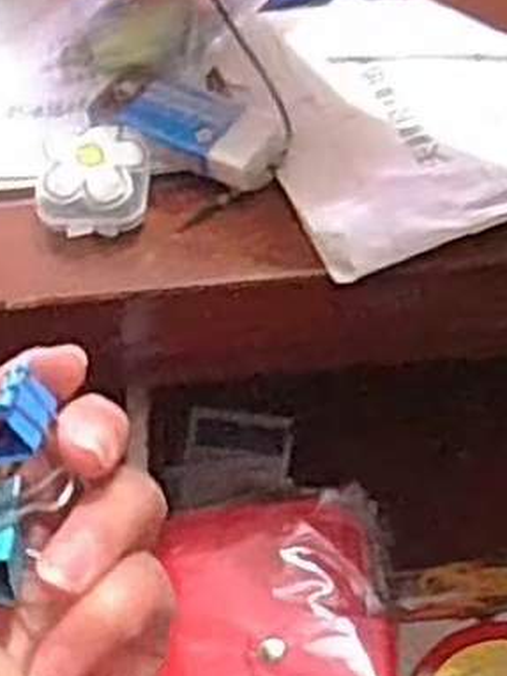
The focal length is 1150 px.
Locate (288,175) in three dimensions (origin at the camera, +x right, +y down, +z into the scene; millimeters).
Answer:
(11, -50, 365)

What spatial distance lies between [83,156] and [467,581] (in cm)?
23.2

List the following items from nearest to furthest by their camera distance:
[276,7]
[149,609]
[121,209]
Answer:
[149,609] < [121,209] < [276,7]

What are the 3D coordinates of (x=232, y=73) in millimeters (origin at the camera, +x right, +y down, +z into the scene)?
(-7, -87, 389)

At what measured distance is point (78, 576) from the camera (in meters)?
0.27

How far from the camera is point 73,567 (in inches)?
10.46

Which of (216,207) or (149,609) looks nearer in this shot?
(149,609)

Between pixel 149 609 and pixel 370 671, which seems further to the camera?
pixel 370 671

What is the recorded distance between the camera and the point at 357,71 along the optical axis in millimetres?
386

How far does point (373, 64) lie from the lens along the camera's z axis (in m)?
0.39

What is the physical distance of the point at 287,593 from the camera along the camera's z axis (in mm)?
400

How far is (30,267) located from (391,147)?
0.12 meters

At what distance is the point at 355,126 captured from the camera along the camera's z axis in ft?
1.23

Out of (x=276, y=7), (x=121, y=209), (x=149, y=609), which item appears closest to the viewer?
(x=149, y=609)

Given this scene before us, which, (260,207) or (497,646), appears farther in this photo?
(497,646)

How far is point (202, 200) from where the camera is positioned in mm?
366

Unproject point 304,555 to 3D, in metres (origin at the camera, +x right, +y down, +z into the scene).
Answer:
(0.018, 0.077, 0.405)

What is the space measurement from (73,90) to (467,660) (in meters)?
0.25

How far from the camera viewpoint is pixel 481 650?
42.4 cm

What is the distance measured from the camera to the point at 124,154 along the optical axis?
355 millimetres

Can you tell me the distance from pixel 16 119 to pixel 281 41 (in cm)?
9.3

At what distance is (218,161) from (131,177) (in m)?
0.03

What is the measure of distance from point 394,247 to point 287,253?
0.04 meters
